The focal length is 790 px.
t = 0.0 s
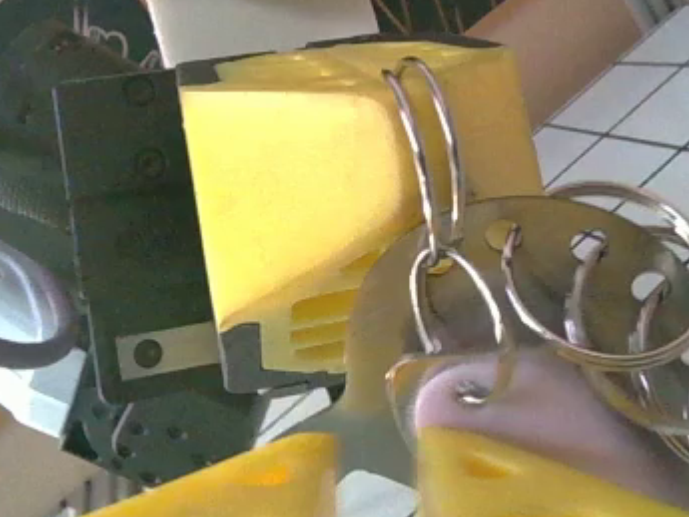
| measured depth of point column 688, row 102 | 630 millimetres. |
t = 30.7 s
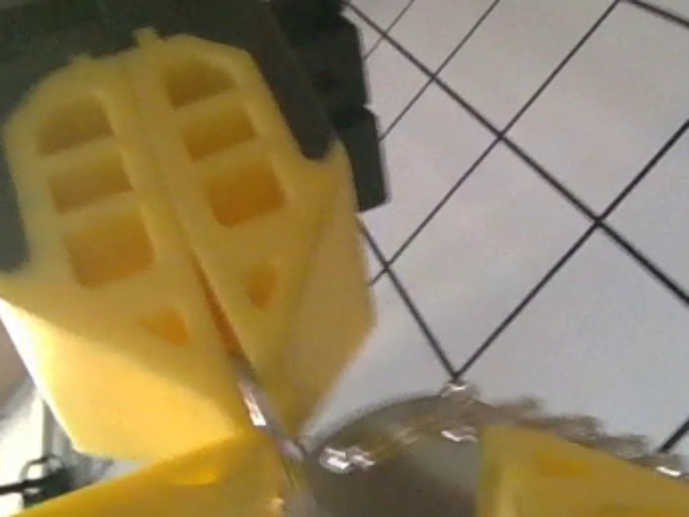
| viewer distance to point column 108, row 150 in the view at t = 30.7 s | 112 millimetres. |
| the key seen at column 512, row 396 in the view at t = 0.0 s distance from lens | 87 millimetres. |
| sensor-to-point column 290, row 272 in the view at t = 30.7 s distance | 102 millimetres. |
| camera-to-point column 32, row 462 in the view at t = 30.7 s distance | 689 millimetres. |
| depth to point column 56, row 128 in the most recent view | 116 millimetres. |
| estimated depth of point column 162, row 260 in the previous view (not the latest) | 162 millimetres. |
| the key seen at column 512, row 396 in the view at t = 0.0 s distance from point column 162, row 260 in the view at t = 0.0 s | 94 millimetres. |
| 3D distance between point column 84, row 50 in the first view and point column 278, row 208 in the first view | 170 millimetres. |
